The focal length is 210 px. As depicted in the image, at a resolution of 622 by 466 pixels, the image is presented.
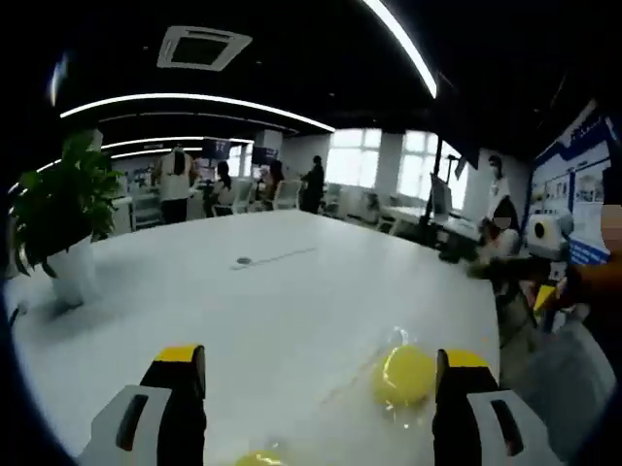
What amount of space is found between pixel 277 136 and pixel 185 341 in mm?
6582

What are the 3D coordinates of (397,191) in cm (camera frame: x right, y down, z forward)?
(174.4, -138.5, 434.1)

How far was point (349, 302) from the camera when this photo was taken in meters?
0.385

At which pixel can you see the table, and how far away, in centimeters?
(243, 311), 32.0 centimeters

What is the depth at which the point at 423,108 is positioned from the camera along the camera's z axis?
295.1cm

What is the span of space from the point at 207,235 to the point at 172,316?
1.489 feet

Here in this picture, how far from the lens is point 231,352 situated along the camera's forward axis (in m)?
0.231

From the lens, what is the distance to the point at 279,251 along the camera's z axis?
0.591m

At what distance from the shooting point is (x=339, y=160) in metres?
5.043

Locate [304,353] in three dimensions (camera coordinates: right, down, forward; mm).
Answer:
(-23, 137, 253)

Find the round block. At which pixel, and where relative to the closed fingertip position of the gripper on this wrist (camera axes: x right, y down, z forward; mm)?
(403, 376), offset (90, 81, 53)

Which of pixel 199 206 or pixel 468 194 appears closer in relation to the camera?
pixel 199 206

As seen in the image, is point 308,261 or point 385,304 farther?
point 308,261

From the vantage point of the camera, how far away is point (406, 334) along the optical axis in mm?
304

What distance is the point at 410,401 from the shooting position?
0.148 meters

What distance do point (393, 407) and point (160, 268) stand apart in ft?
1.781

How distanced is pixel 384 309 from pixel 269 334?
21.8 cm

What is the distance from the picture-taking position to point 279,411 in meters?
0.166

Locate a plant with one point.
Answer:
(58, 223)

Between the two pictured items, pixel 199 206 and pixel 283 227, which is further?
pixel 199 206
